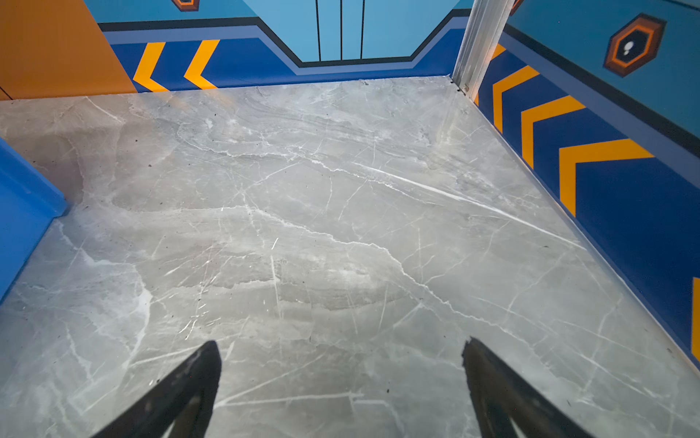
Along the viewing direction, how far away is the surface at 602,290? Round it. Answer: 20 centimetres
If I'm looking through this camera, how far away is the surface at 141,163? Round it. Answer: 29 centimetres
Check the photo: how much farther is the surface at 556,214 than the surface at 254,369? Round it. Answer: 8 centimetres
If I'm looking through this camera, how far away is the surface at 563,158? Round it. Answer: 31 centimetres
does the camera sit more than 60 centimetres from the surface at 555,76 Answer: Nope
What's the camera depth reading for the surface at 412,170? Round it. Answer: 28 centimetres
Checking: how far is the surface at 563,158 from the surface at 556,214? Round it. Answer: 11 centimetres
